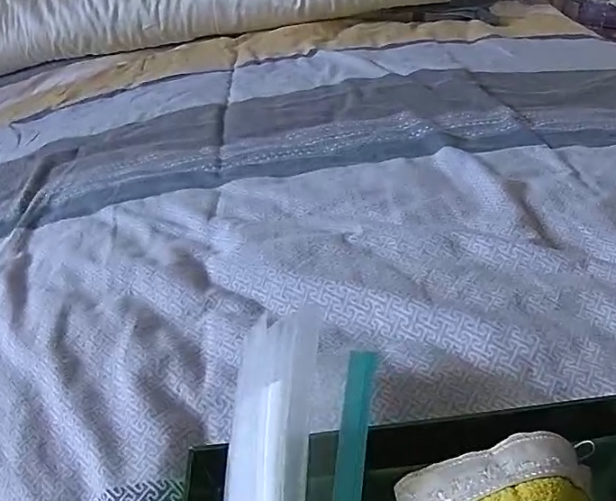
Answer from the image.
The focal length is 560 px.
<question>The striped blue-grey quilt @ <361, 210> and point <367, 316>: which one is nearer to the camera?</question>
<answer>point <367, 316></answer>
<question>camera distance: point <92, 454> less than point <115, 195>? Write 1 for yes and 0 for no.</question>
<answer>1</answer>
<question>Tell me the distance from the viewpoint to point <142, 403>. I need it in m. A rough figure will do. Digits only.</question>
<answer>0.30</answer>
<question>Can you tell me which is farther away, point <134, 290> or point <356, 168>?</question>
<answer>point <356, 168></answer>
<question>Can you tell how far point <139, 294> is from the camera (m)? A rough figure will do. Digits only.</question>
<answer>0.38</answer>
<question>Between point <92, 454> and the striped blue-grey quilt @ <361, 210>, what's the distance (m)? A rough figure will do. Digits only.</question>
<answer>0.26</answer>
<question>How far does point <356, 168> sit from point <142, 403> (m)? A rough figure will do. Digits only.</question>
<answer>0.28</answer>
